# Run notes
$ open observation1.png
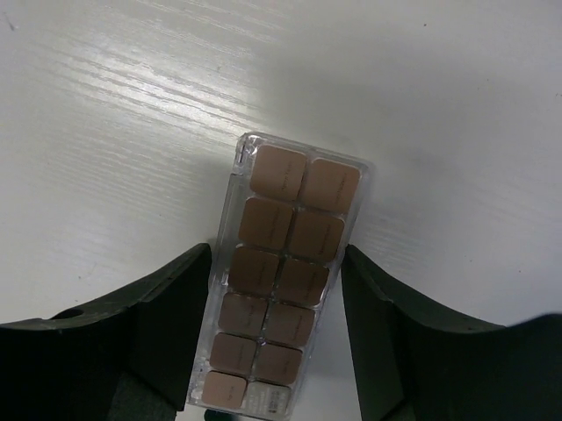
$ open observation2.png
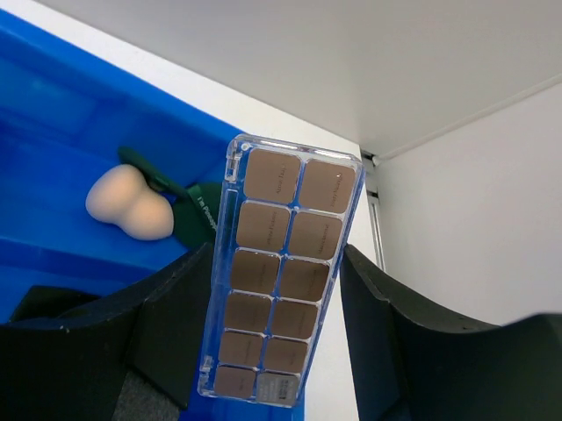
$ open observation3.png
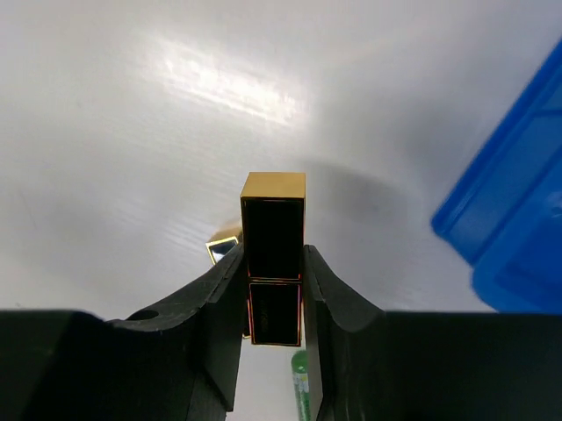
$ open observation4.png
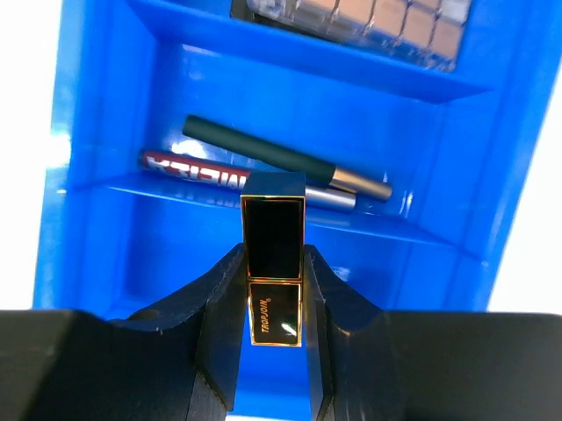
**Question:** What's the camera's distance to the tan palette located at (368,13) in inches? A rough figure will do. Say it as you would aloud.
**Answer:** Seven inches

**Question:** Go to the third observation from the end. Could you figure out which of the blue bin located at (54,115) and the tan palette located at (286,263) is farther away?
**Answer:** The blue bin

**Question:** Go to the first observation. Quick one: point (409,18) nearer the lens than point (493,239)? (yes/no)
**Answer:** Yes

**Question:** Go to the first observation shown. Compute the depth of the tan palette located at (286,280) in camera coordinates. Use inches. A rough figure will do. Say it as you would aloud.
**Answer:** Five inches

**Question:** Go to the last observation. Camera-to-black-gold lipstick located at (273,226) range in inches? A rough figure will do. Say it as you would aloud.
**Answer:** Five inches

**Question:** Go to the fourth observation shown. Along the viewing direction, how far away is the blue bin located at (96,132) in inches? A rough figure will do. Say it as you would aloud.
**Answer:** Six inches

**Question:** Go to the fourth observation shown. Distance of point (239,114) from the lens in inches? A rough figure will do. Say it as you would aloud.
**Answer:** Eight inches

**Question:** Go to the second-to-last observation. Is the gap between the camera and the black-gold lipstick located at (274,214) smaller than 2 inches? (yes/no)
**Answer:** No

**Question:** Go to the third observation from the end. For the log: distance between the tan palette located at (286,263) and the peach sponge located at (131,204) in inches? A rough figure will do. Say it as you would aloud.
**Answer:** Five inches

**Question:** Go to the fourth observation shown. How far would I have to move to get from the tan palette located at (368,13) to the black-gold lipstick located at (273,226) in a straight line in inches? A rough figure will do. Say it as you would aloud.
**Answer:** Five inches

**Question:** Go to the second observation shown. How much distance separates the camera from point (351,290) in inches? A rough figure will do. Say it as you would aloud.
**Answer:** Five inches

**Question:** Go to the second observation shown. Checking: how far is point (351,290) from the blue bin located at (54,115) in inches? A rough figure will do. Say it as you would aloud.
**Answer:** Eight inches

